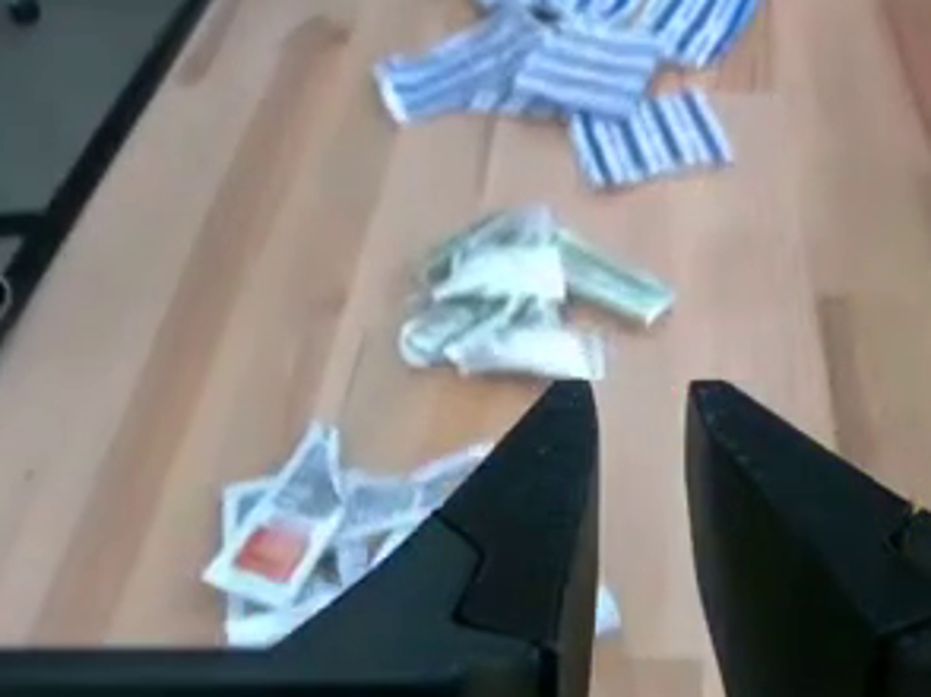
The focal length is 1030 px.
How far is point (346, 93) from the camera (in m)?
0.51
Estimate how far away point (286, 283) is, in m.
0.41
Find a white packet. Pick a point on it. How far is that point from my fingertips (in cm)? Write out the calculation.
Where the fingertips would meet: pixel (665, 430), depth ~ 10.9 cm
White packet: pixel (277, 546), depth ~ 31.6 cm
Forward = object depth - fingertip depth = 31.6 - 10.9 = 20.7 cm
Right of the fingertips ~ -9.9 cm
Down from the fingertips ~ 7.1 cm
Straight-line distance = sqrt(forward**2 + right**2 + down**2) = sqrt(20.7**2 + (-9.9)**2 + 7.1**2) = 24.0 cm
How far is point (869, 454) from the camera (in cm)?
32.0
